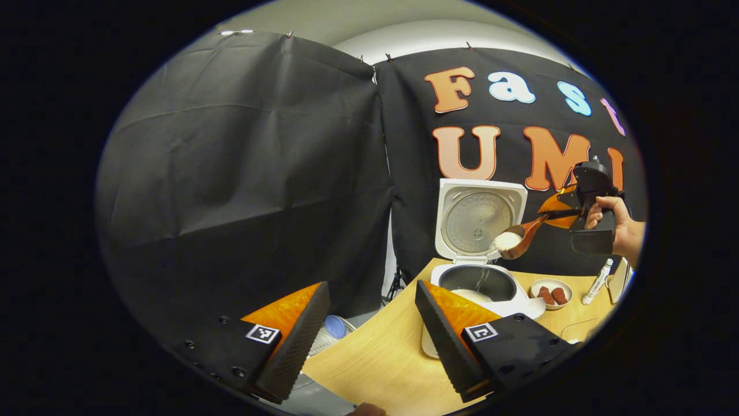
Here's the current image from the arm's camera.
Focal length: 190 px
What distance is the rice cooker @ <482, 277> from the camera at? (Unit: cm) 42.5
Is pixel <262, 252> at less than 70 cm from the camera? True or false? True.
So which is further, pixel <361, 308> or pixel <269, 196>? pixel <361, 308>
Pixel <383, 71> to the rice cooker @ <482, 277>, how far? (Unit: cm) 145.0
